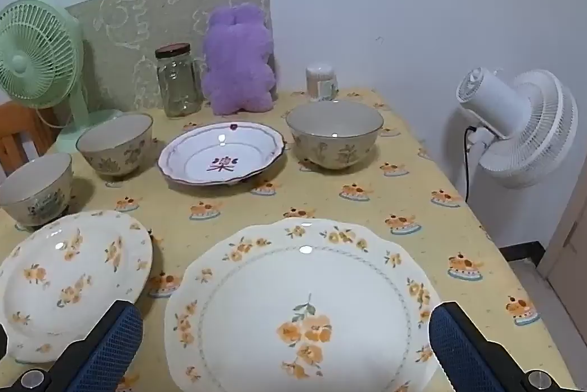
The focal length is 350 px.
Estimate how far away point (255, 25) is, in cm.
60.3
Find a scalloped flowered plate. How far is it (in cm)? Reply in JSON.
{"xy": [298, 326], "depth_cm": 27.2}
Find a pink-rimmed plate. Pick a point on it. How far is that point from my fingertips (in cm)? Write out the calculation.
Where the fingertips would meet: at (287, 301), depth ≈ 12.9 cm
Pink-rimmed plate: at (223, 153), depth ≈ 51.2 cm
Forward = object depth − fingertip depth = 51.2 − 12.9 = 38.3 cm
Right of the fingertips ≈ -9.3 cm
Down from the fingertips ≈ -11.4 cm
Straight-line distance = √(forward² + right² + down²) = √(38.3² + (-9.3)² + (-11.4)²) = 41.0 cm
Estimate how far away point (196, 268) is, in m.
0.293
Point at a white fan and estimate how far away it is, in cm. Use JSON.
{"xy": [529, 118], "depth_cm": 57.6}
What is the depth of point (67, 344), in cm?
22.7
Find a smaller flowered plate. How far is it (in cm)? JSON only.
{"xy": [57, 283], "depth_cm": 31.5}
